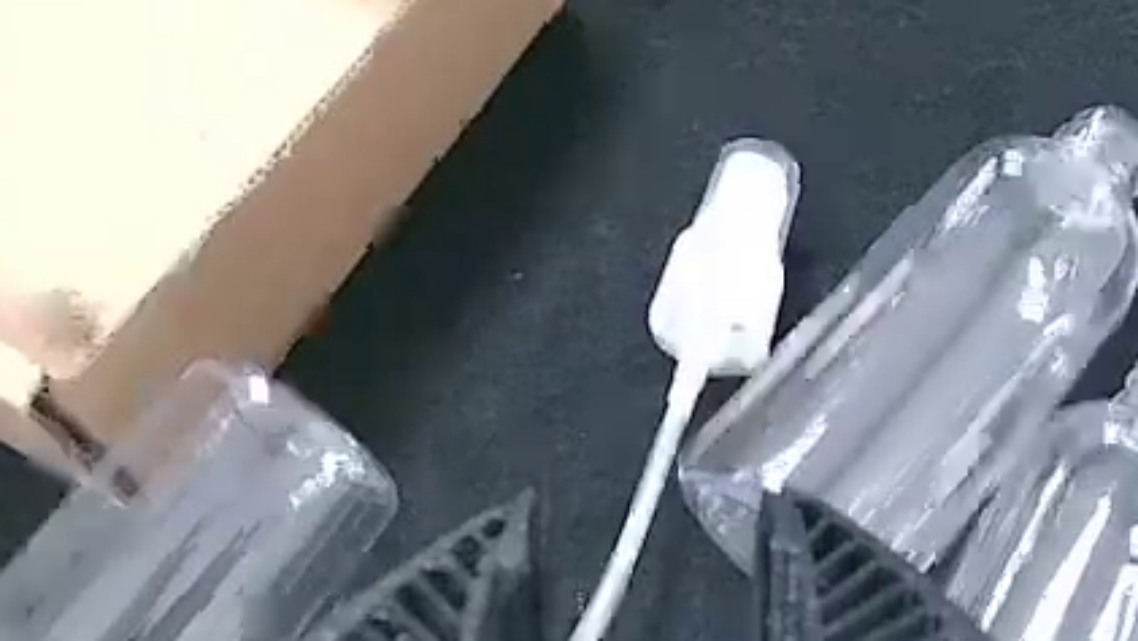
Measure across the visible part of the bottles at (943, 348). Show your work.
Real span ≈ 4.1 cm
Opposite edges: (856, 268), (1037, 434)
Apparent span = √((1037 - 856)² + (434 - 268)²) = 246 px
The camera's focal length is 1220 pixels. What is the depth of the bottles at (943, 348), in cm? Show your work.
Distance from the camera = focal length · real span / apparent span = 1220 · 4.1 / 246 = 20.3 cm
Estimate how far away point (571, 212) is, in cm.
24.6
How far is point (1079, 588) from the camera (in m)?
0.181
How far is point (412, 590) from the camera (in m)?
0.113
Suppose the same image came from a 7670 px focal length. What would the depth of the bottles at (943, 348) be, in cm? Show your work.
Distance from the camera = focal length · real span / apparent span = 7670 · 4.1 / 246 = 127.8 cm
